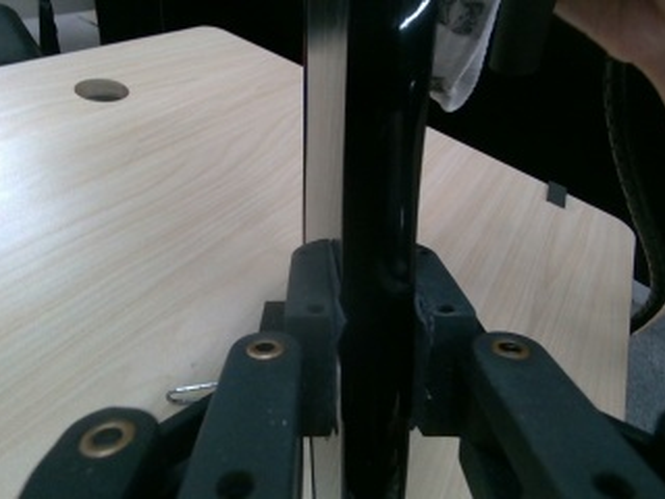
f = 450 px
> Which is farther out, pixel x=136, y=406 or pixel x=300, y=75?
pixel x=300, y=75
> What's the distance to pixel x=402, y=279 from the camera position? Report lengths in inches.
3.0 in
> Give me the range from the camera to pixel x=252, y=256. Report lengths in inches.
12.7 in
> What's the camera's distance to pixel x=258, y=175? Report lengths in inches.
15.6 in
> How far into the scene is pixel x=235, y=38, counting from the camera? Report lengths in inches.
24.3 in
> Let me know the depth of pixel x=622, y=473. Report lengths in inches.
2.0 in
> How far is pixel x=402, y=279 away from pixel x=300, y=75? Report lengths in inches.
21.6 in
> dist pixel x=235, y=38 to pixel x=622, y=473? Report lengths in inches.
26.4 in
